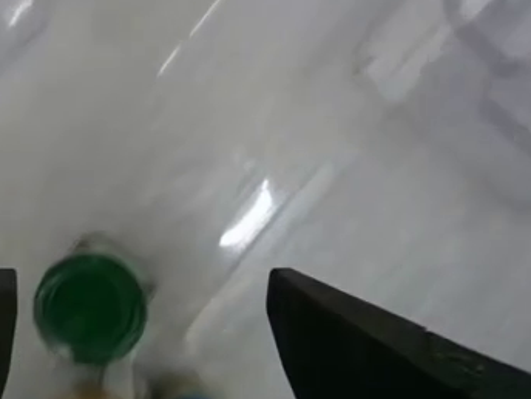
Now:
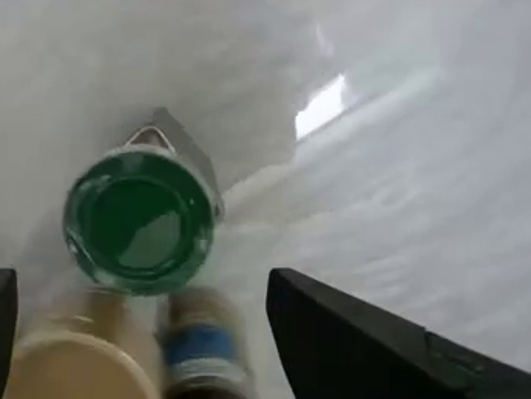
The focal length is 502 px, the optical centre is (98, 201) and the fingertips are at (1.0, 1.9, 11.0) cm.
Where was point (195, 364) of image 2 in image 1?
out of view
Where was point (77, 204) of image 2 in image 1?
[40, 306]
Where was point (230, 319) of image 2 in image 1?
[206, 390]
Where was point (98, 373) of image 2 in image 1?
out of view
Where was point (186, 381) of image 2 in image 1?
out of view
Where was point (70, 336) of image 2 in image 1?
out of view
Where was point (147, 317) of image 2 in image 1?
[127, 392]
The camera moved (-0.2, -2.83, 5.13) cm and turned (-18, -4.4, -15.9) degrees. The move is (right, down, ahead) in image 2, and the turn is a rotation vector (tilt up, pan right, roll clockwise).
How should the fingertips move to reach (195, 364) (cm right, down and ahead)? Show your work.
In image 1: out of view, so can't triangulate
Depth ≈ 20.1 cm
Right of the camera = (x − centre x) × depth / focal length = (195 − 98) × 20.1 / 502 = 3.9 cm
Down from the camera = (y − centre y) × depth / focal length = (364 − 201) × 20.1 / 502 = 6.5 cm
From the fingertips = (right, down, depth) − fingertips = (3.9, 6.5, 20.1) − (1.0, 1.9, 11.0) = (2.9, 4.6, 9.1) cm
Is that point where the fingertips would close? no
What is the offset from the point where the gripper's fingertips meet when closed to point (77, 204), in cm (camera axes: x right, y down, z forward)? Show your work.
In image 1: (40, 306)
Lens distortion: small
With the camera's turn undone = (40, 306) rotated by (18, 4.4, 15.9) degrees = (75, 134)
Shift in y = 134 − 204 = -70 px
Pixels from centre = 134 − 201 = -67 px
Depth = (focal length × move down − pixels from centre × move ahead) / shift = (502 × (-2.83) − (-67) × 5.13) / (-70) = (-1420.66 − (-343.71)) / (-70) = -1076.95 / (-70) = 15.4 cm
Right of the camera = (x − centre x) × depth / focal length = (77 − 98) × 15.4 / 502 = -0.6 cm
Down from the camera = (y − centre y) × depth / focal length = (204 − 201) × 15.4 / 502 = 0.1 cm
From the fingertips = (right, down, depth) − fingertips = (-0.6, 0.1, 15.4) − (1.0, 1.9, 11.0) = (-1.6, -1.8, 4.4) cm
Is that point where the fingertips would close? no
